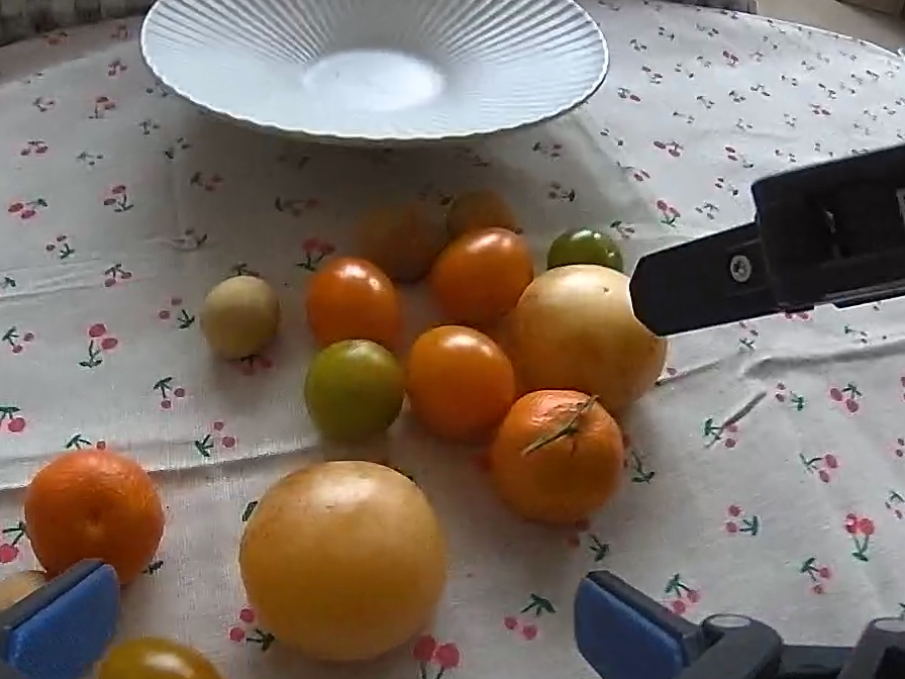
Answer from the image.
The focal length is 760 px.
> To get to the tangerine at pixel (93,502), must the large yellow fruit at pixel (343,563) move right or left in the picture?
Left
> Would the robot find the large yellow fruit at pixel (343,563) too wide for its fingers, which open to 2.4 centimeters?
Yep
